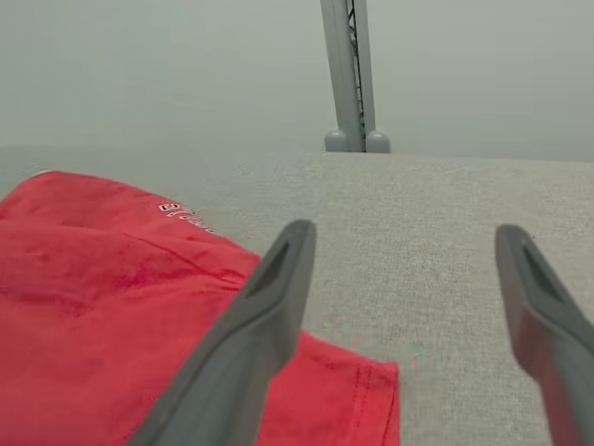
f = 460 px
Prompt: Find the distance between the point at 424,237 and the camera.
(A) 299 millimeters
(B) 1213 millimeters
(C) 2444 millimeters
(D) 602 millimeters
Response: (A) 299 millimeters

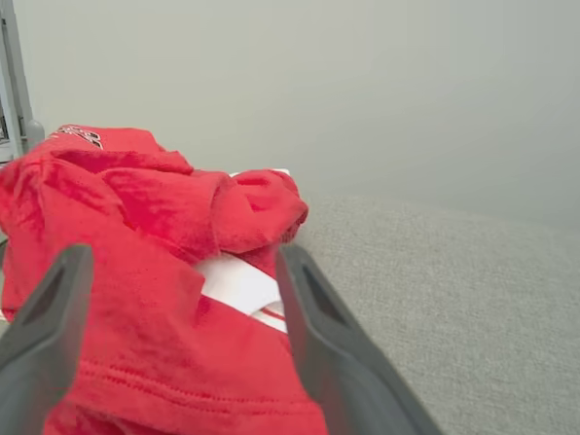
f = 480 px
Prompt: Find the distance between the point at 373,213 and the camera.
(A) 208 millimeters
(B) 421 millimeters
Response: (B) 421 millimeters

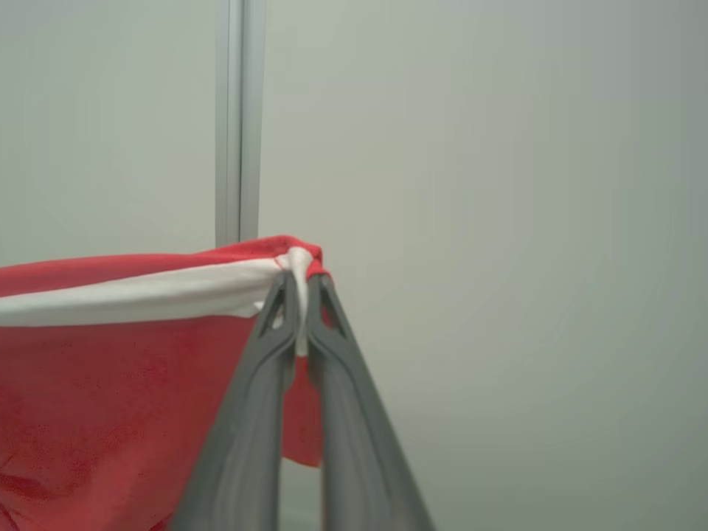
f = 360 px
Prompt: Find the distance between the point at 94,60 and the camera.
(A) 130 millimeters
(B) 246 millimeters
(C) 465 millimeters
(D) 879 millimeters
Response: (C) 465 millimeters

